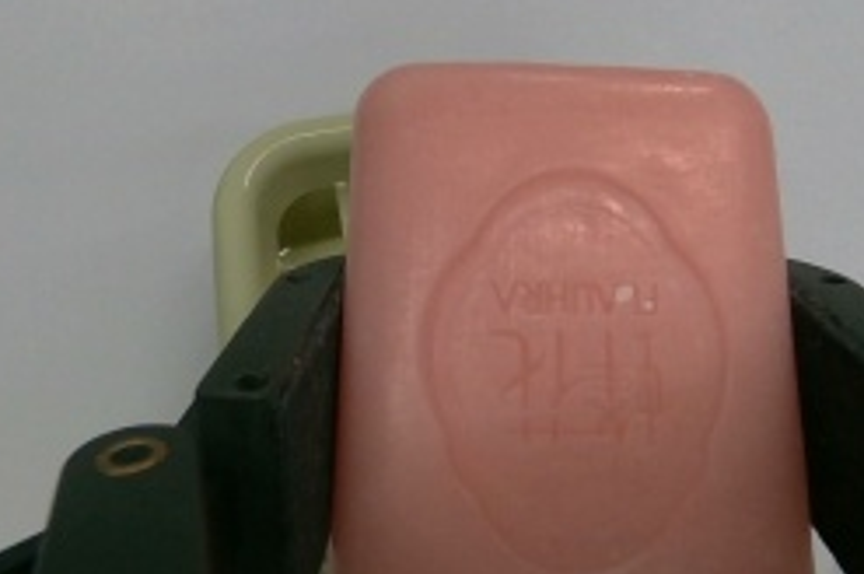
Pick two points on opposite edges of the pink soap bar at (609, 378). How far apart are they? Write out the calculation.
True span: about 4.8 cm
Endpoints: (344, 378), (792, 378)
Span in the image = 792 - 344 = 448 px
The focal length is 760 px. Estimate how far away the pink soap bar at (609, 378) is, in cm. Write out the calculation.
Distance = focal length * true span / span in the image = 760 * 4.8 / 448 = 8.1 cm
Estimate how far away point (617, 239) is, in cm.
8.2
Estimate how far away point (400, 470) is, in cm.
7.7
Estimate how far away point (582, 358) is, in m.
0.079
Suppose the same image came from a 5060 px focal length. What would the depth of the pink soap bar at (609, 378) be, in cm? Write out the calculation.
Distance = focal length * true span / span in the image = 5060 * 4.8 / 448 = 54.2 cm
